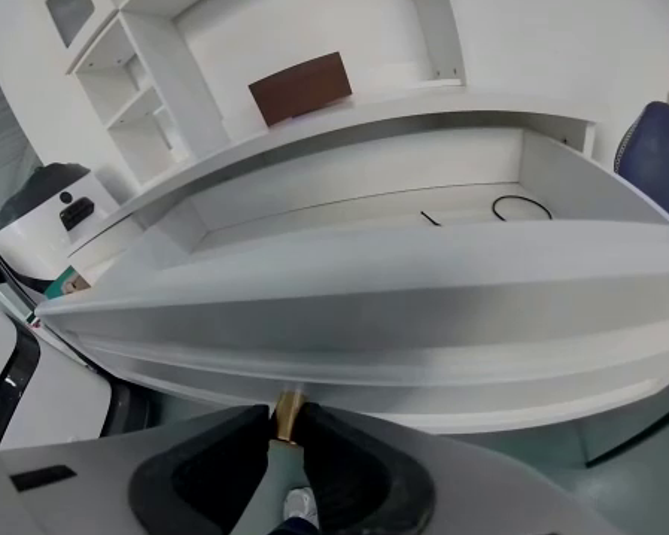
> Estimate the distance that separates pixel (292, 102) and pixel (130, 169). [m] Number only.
0.579
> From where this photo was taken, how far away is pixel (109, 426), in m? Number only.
0.417
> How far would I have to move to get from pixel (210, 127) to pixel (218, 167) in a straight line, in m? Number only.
0.579
